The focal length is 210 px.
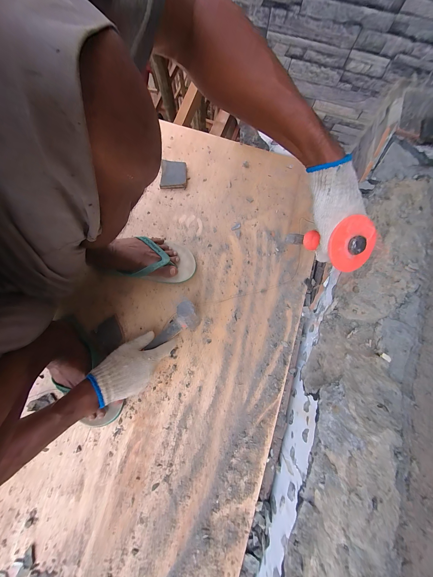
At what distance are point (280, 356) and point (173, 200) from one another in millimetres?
513

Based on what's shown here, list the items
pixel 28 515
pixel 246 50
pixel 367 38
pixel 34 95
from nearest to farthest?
pixel 34 95 → pixel 246 50 → pixel 367 38 → pixel 28 515

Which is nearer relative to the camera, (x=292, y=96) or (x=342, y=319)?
(x=292, y=96)

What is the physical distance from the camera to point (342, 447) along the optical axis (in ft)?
1.135

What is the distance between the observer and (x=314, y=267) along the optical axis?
573 mm

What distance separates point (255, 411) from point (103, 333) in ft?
1.333

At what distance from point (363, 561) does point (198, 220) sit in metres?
0.705

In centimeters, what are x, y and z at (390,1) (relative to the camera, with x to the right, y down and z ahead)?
(28.0, -46.3, 33.5)

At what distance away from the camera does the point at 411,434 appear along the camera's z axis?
349 millimetres

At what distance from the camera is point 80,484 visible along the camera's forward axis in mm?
444

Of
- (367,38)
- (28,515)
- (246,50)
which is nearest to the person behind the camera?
(246,50)

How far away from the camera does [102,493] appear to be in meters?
0.441

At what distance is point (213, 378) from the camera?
495 millimetres

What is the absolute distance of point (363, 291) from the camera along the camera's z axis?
42.5cm

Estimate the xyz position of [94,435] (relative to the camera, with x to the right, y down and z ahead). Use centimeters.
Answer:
(-27.1, 32.7, 46.4)

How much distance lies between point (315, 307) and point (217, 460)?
0.420 m

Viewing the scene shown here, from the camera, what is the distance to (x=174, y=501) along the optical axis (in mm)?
440

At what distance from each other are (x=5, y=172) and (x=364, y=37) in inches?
23.95

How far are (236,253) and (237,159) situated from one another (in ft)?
0.984

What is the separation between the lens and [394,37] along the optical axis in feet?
1.209

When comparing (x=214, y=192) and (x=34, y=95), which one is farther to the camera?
(x=214, y=192)

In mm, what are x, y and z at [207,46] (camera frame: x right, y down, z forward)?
(-11, -282, 242)

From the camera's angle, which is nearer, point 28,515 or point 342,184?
point 342,184
